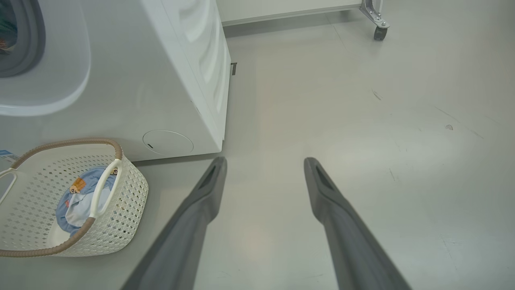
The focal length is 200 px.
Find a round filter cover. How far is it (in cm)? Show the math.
Position in the image: (166, 141)
Endpoints: (143, 136), (191, 150)
Apparent size = sqrt((191 - 143)**2 + (150 - 136)**2) = 50 px
True size ~ 10.8 cm
Distance = focal length * true size / apparent size = 200 * 10.8 / 50 = 43.2 cm
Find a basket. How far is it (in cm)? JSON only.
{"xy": [128, 193], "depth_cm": 39.2}
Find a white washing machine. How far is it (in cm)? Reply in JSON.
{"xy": [184, 80], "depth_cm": 32.0}
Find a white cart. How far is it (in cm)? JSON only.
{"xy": [378, 32], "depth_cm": 73.3}
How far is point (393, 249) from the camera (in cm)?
34.3
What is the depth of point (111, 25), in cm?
23.8
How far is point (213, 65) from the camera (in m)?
0.491
